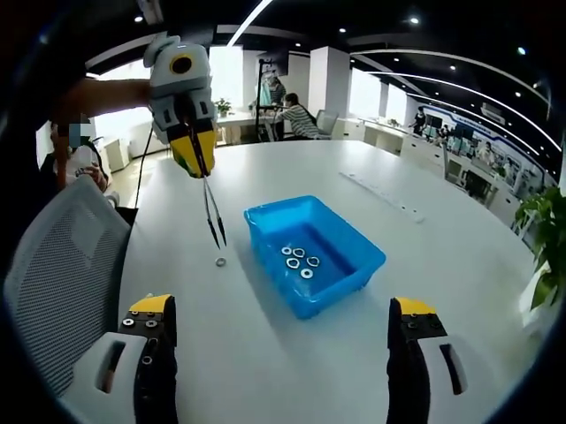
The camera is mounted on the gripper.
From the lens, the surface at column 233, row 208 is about 36.2 centimetres away.
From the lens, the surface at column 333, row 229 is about 27.1 centimetres away.
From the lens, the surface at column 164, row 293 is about 18.9 centimetres away.
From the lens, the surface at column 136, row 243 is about 25.5 centimetres away.
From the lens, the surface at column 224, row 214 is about 34.5 centimetres away.
